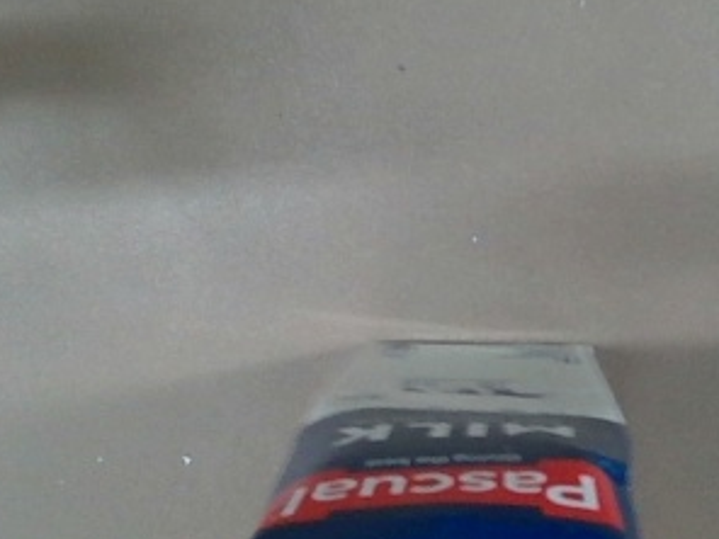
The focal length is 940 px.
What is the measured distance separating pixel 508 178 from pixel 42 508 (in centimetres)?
19.8

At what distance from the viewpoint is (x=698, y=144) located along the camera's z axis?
0.971 ft

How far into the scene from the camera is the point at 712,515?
308mm

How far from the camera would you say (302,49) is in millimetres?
311

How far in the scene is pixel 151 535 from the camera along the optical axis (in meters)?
0.336

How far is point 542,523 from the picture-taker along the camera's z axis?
0.138 m

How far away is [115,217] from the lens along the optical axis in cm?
32.5

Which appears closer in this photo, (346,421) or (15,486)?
(346,421)

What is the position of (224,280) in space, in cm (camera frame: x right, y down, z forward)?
(-4.4, 0.4, 32.3)

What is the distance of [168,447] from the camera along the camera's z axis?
1.089 feet

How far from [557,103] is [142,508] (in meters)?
0.198

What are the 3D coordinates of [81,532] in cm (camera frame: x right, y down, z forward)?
(-9.7, 9.3, 34.0)

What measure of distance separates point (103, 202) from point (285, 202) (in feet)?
0.196

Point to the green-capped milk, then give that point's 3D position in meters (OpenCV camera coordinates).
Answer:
(440,486), at (0.013, 0.036, 0.153)

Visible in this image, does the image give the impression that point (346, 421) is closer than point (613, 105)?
Yes

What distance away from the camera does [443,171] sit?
30.9 centimetres

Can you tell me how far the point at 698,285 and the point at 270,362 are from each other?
0.145 meters

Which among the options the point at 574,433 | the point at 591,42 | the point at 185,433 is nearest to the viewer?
the point at 574,433
